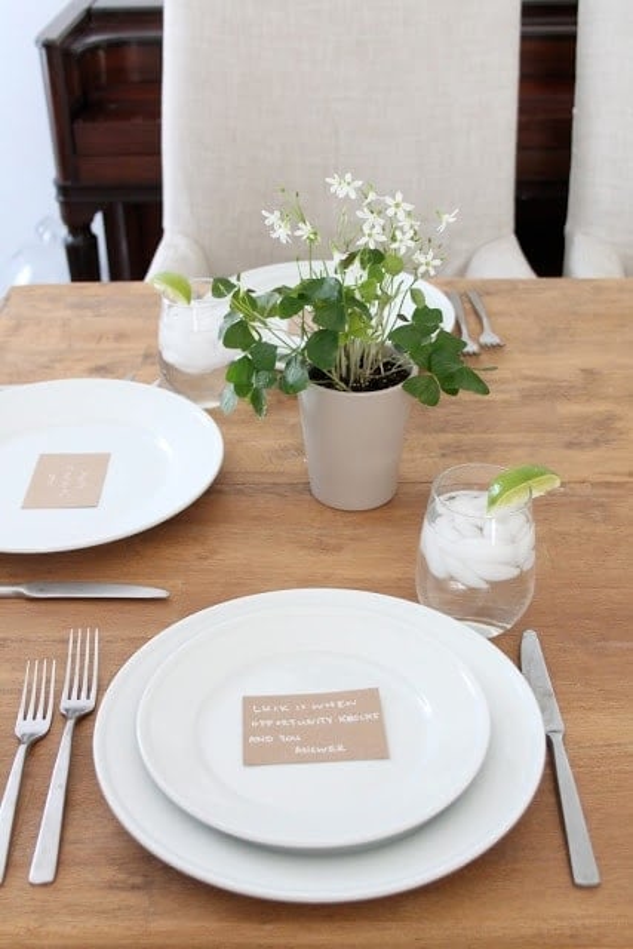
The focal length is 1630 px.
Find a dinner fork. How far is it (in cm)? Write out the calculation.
Pixel: (58, 780)
Opposite edges: (40, 881), (88, 629)
Size in pixels = sqrt((88 - 40)**2 + (881 - 629)**2) = 257 px
Actual size ~ 16.6 cm
Distance from the camera = focal length * actual size / size in pixels = 1630 * 16.6 / 257 = 105.3 cm
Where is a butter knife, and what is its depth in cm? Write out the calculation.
Pixel: (562, 762)
Opposite edges: (529, 629), (589, 884)
Size in pixels = sqrt((589 - 529)**2 + (884 - 629)**2) = 262 px
Actual size ~ 16.0 cm
Distance from the camera = focal length * actual size / size in pixels = 1630 * 16.0 / 262 = 99.5 cm
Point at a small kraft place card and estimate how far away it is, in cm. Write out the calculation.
Pixel: (313, 727)
Opposite edges: (242, 731), (383, 724)
Size in pixels = sqrt((383 - 242)**2 + (731 - 724)**2) = 141 px
Actual size ~ 8.8 cm
Distance from the camera = focal length * actual size / size in pixels = 1630 * 8.8 / 141 = 101.7 cm
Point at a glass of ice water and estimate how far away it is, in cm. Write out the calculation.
Pixel: (475, 552)
Opposite edges: (460, 464), (491, 636)
Size in pixels = sqrt((491 - 460)**2 + (636 - 464)**2) = 175 px
Actual size ~ 11.8 cm
Distance from the camera = focal length * actual size / size in pixels = 1630 * 11.8 / 175 = 109.9 cm
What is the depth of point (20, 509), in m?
1.258
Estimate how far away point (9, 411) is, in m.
1.394
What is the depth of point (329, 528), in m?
1.248
